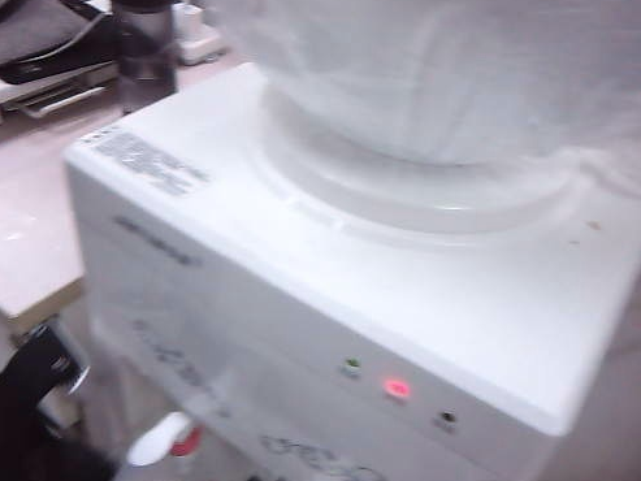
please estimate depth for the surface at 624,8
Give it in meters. 0.213
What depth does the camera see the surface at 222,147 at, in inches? 13.8
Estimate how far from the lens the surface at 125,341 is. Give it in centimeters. 39.4
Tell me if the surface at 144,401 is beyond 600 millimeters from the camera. No.
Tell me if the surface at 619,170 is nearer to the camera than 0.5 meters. Yes.
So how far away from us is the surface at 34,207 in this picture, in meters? 0.612
